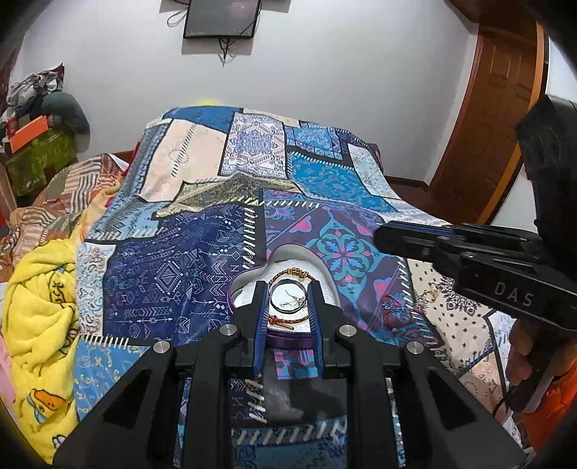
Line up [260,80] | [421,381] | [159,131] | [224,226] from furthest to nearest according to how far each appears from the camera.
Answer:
1. [260,80]
2. [159,131]
3. [224,226]
4. [421,381]

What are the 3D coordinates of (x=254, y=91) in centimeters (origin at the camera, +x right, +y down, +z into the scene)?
(-21.5, -86.2, 115.2)

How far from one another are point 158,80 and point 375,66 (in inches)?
56.23

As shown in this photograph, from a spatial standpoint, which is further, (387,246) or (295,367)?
(295,367)

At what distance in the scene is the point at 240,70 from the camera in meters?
1.032

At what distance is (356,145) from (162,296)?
2.492 ft

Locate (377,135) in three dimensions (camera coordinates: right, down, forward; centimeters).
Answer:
(70.5, -77.4, 155.0)

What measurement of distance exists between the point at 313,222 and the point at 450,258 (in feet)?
0.707

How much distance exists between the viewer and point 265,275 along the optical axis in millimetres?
201

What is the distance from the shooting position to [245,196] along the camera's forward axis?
303 mm

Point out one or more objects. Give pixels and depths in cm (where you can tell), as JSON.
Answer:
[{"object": "wall-mounted screen", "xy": [221, 18]}, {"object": "wooden door", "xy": [494, 119]}, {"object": "patchwork bedspread", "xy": [202, 252], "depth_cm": 22.0}]

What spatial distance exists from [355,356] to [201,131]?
61.5 centimetres

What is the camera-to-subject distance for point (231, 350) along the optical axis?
0.070 m

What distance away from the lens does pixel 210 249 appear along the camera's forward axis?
22.7 centimetres

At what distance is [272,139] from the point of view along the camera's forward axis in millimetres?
613

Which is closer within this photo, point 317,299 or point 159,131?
point 317,299

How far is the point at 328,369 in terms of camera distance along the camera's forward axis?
2.57 inches

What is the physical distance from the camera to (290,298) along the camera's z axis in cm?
18.9
